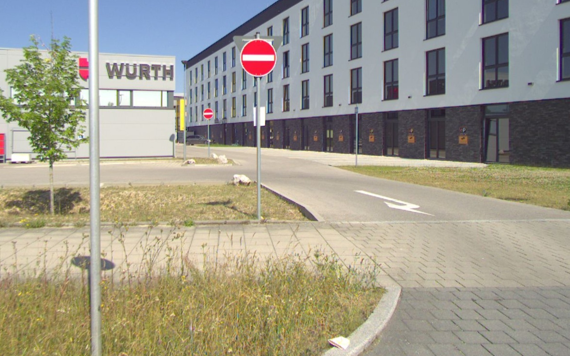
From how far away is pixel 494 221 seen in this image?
775 cm

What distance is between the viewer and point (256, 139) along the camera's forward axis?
2173 inches

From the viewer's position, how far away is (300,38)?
43092 mm

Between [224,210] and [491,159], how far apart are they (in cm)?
2009

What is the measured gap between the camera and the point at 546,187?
41.8 ft

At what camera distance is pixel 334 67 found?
38.0m

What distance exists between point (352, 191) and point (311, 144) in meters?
29.7

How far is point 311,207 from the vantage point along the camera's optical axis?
8.37 m

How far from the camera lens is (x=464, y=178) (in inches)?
608

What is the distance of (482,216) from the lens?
8.07 meters

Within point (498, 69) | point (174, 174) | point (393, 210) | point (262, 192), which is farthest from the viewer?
point (498, 69)

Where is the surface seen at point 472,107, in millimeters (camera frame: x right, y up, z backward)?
(9588, 3557, -25712)

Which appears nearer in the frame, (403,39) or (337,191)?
(337,191)

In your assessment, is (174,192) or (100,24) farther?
(174,192)

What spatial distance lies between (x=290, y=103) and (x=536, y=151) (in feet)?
84.7

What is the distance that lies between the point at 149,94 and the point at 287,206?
2383 cm

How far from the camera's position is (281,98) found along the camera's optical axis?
156 ft

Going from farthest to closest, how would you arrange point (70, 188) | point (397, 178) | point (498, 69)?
point (498, 69) → point (397, 178) → point (70, 188)

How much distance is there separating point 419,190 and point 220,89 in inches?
2224

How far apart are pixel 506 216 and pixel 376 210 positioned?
6.64 feet

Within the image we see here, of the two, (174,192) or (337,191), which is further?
(174,192)

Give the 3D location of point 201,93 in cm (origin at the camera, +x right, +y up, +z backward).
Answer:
(-1369, 1322, -7675)

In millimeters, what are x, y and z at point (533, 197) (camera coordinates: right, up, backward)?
(5319, -376, -11049)
